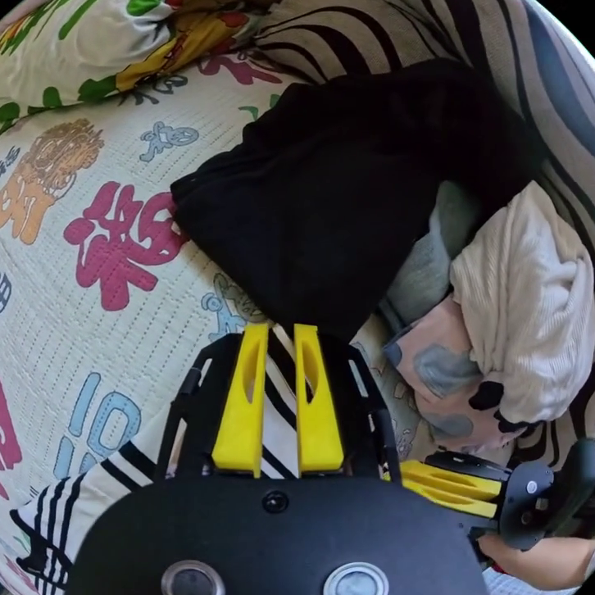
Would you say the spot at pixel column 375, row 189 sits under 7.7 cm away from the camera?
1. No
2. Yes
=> 1.
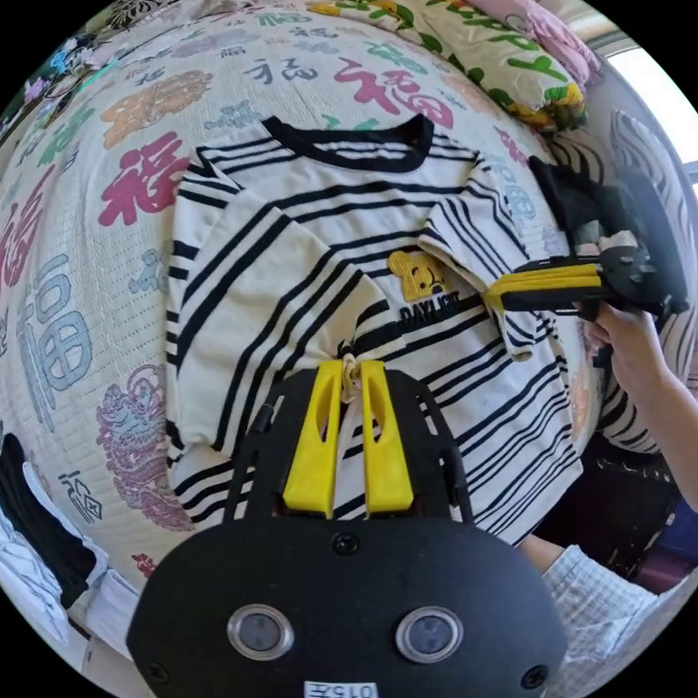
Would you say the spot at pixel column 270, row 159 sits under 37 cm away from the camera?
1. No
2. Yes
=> 2.
